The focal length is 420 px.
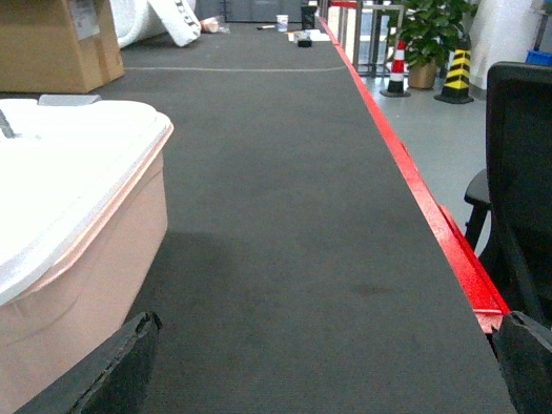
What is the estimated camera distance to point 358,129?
924 millimetres

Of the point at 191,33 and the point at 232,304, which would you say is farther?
the point at 191,33

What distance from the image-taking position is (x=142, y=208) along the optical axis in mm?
414

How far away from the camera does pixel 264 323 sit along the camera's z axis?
39.9cm

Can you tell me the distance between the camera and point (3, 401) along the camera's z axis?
0.27m

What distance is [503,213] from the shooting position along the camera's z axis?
83.4cm

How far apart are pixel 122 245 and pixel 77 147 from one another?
9.1 centimetres

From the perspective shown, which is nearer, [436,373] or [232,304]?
[436,373]

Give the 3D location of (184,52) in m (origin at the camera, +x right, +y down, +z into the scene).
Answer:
(-0.385, -0.654, 1.828)

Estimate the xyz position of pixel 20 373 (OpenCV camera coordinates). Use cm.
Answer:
(-15.9, 10.4, 26.2)

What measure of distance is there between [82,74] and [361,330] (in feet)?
3.58

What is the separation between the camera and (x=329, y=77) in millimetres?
1375

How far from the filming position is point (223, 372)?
1.148 ft

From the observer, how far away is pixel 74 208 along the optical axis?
0.902ft

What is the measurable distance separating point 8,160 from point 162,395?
0.22m

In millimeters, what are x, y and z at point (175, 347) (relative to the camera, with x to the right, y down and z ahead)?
(-90, 126, 373)

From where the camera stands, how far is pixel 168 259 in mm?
493

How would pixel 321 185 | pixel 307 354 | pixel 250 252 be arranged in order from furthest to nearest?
pixel 321 185, pixel 250 252, pixel 307 354

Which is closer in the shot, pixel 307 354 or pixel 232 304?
pixel 307 354

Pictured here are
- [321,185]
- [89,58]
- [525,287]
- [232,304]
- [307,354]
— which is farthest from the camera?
[89,58]

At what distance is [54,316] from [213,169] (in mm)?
495

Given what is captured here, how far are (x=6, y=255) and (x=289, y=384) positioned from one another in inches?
8.92

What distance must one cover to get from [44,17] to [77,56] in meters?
0.11
